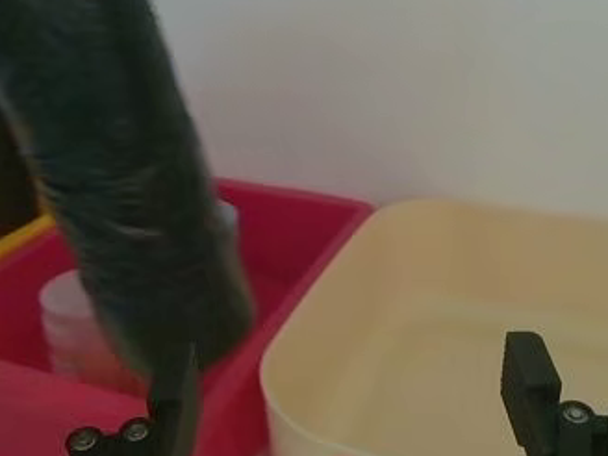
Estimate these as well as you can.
<question>For this image, determine the depth of the spot at (516, 317).</question>
<answer>47.0 cm.</answer>
<question>Which is the closer of the two, the spot at (108, 373) or the spot at (54, 114)?</question>
<answer>The spot at (54, 114).</answer>
<question>What's the z-distance of the spot at (451, 241) from the camera?</question>
<answer>47.1 cm.</answer>
